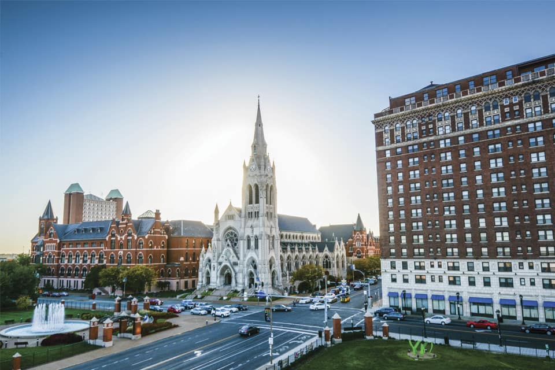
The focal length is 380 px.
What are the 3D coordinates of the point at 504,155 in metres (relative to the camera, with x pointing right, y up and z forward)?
(35.01, 4.58, 59.22)

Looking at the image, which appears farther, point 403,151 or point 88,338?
point 403,151

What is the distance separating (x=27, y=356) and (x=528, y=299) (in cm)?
6247

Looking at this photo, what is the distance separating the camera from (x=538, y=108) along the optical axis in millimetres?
57531

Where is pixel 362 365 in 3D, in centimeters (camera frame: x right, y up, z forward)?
(738, -1563, 3328)

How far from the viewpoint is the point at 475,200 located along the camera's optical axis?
6106 cm

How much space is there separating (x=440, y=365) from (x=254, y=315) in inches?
1475

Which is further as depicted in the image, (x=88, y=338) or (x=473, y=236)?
(x=473, y=236)

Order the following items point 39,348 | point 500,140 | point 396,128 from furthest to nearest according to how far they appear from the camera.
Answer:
1. point 396,128
2. point 500,140
3. point 39,348

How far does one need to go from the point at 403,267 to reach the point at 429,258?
4773 millimetres

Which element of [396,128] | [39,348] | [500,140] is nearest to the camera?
[39,348]

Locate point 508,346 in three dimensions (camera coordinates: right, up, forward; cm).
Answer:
(2343, -1639, 3903)

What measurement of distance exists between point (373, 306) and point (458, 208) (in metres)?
22.9

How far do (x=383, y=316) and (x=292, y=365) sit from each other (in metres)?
30.0

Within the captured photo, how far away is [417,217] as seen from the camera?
2613 inches

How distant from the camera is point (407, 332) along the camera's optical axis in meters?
47.6

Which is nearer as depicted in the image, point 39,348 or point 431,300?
point 39,348

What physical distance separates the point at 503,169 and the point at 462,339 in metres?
29.4

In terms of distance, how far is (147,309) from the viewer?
221 ft

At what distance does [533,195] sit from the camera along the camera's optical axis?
56156 millimetres

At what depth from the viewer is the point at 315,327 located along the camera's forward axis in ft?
172

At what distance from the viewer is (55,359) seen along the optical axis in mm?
38594

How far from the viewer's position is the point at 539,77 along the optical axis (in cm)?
5772
